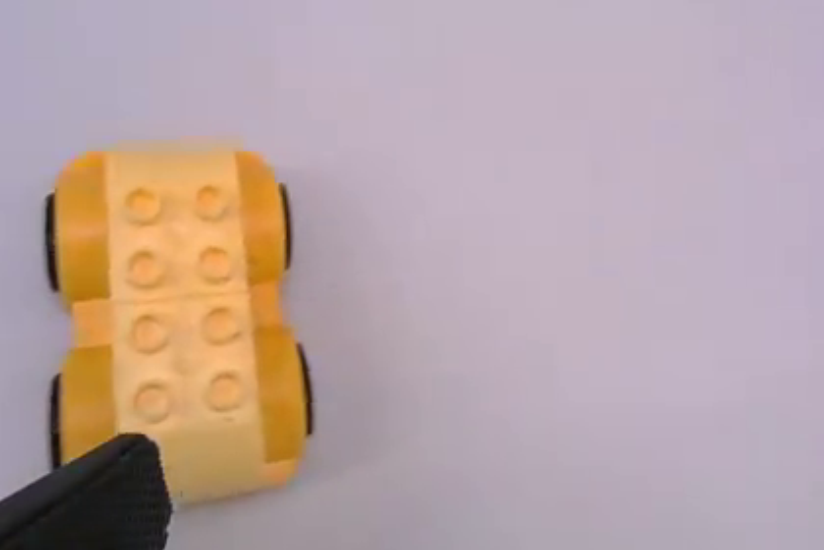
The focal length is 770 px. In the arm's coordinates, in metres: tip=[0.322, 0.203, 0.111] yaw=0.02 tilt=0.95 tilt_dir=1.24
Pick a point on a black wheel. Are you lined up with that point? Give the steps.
Black wheel: at (51, 262)
Where the gripper would land if it went straight down: (314, 507)
Offset right in the picture ~ -0.076 m
Offset up in the picture ~ 0.058 m
Picture right, in the arm's axes = (cos(yaw), sin(yaw)) = (cos(0.02), sin(0.02)) = (1.000, 0.020)
Picture up, in the arm's axes = (-sin(yaw), cos(yaw)) = (-0.020, 1.000)
Move = offset right * picture right + offset up * picture up = -0.076 * (1.000, 0.020) + 0.058 * (-0.020, 1.000) = (-0.077, 0.056) m
Target = tip + move = (0.322, 0.203) + (-0.077, 0.056) = (0.245, 0.259) m
Distance to move = sqrt((-0.077)**2 + 0.056**2) = 0.095 m
Lined up (within 0.02 m)? 0.095 >= 0.02, so no
